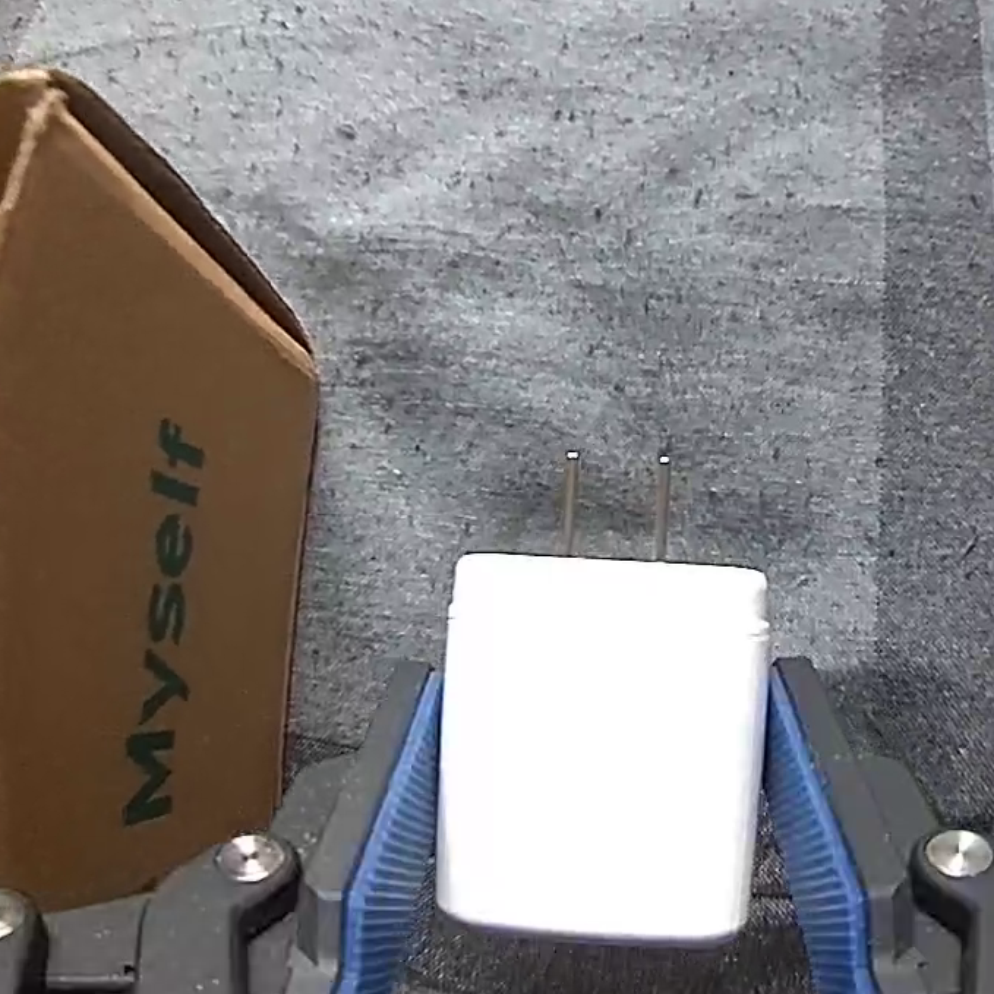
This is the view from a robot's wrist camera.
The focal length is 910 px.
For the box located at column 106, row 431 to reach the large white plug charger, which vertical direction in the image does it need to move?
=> down
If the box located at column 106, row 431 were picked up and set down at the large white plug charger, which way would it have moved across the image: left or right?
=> right
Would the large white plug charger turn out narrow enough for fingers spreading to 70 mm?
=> yes
